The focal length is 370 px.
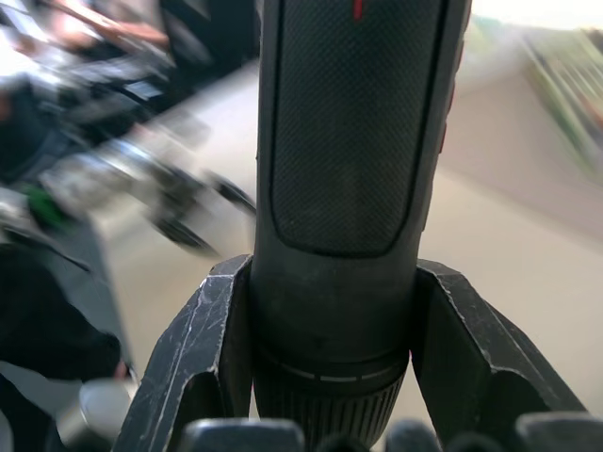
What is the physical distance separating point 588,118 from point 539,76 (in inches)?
4.77

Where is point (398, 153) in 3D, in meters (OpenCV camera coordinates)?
(0.015, -0.011, 0.059)

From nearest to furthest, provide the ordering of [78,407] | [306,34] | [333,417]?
[306,34]
[333,417]
[78,407]

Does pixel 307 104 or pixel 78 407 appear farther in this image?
pixel 78 407

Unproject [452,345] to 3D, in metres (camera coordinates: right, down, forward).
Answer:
(0.027, 0.021, 0.066)

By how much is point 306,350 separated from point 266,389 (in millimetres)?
18

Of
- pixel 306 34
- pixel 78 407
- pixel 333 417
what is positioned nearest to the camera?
pixel 306 34

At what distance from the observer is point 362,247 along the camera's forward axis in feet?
0.21

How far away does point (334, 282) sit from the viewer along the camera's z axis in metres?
0.07

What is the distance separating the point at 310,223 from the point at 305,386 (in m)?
0.04

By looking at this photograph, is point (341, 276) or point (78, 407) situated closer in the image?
point (341, 276)

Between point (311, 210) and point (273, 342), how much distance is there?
3.0 centimetres

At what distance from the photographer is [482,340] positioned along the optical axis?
0.197ft

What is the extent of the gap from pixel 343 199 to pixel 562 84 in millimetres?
448

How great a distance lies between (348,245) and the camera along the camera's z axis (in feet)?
0.21

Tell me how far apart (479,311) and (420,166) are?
2.8cm

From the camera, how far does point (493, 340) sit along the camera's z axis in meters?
0.06

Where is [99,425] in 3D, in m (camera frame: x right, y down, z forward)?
(-0.227, 0.223, 0.411)

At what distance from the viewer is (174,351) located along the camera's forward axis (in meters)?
0.06

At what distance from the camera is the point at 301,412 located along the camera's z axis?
3.11 inches

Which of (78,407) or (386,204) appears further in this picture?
(78,407)

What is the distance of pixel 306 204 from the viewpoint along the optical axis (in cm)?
6.2

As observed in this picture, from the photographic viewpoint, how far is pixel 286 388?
78mm
